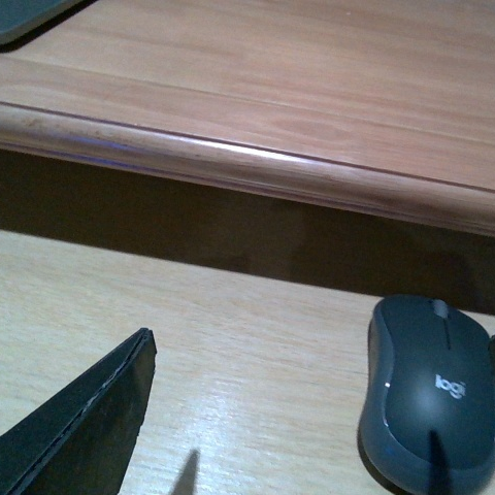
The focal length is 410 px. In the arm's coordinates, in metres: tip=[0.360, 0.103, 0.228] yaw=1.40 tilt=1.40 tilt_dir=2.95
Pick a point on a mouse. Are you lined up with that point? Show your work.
Mouse: at (431, 396)
Where the gripper would land, going straight down: (278, 489)
Error right in the image ~ 0.056 m
Error up in the image ~ 0.024 m
Image right, in the arm's axes = (cos(yaw), sin(yaw)) = (cos(1.40), sin(1.40)) = (0.170, 0.985)
Image up, in the arm's axes = (-sin(yaw), cos(yaw)) = (-0.985, 0.170)
Move = error right * image right + error up * image up = 0.056 * (0.170, 0.985) + 0.024 * (-0.985, 0.170) = (-0.014, 0.059) m
New position = tip + move = (0.360, 0.103) + (-0.014, 0.059) = (0.346, 0.162) m
Distance to move = sqrt((-0.014)**2 + 0.059**2) = 0.061 m
Lined up (within 0.02 m)? 0.061 >= 0.02, so no
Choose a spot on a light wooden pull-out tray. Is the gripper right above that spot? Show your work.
Light wooden pull-out tray: at (110, 299)
Where the gripper would land, going straight down: (278, 489)
Error right in the image ~ -0.091 m
Error up in the image ~ 0.085 m
Image right, in the arm's axes = (cos(yaw), sin(yaw)) = (cos(1.40), sin(1.40)) = (0.170, 0.985)
Image up, in the arm's axes = (-sin(yaw), cos(yaw)) = (-0.985, 0.170)
Move = error right * image right + error up * image up = -0.091 * (0.170, 0.985) + 0.085 * (-0.985, 0.170) = (-0.099, -0.075) m
New position = tip + move = (0.360, 0.103) + (-0.099, -0.075) = (0.261, 0.028) m
Distance to move = sqrt((-0.099)**2 + (-0.075)**2) = 0.124 m
Lined up (within 0.02 m)? 0.124 >= 0.02, so no
